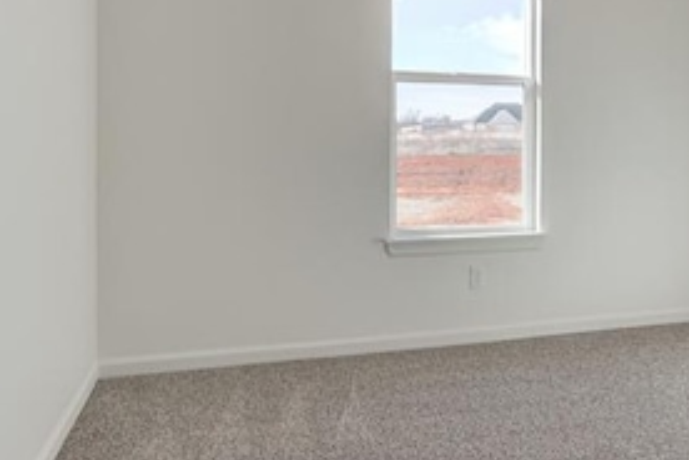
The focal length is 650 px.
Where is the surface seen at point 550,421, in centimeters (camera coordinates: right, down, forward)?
(84, 74, 261)

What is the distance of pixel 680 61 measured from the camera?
12.1ft

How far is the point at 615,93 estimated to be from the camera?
362 cm

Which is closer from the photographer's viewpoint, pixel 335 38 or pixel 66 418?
pixel 66 418

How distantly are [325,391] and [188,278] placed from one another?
873 mm

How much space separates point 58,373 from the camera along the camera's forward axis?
2561 millimetres

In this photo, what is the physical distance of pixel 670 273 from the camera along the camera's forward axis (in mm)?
3830

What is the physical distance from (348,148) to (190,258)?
0.93 metres

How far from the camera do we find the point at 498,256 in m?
3.59

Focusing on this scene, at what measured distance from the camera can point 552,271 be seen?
12.1 ft

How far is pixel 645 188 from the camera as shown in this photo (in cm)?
373

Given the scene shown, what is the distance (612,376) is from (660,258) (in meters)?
1.11

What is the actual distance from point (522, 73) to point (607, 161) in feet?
2.39

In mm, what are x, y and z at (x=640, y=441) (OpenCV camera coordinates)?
(1112, 769, 2408)

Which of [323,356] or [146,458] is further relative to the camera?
[323,356]

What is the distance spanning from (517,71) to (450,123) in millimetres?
517

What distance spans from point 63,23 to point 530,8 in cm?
241

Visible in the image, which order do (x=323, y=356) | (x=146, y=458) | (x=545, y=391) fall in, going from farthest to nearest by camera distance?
(x=323, y=356), (x=545, y=391), (x=146, y=458)

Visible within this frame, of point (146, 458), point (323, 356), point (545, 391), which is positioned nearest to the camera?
point (146, 458)

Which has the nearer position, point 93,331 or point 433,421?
point 433,421

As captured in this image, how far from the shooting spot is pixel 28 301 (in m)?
2.15

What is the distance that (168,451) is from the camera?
2505mm

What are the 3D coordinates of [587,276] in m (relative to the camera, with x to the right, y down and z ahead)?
(1.44, 0.25, 3.72)
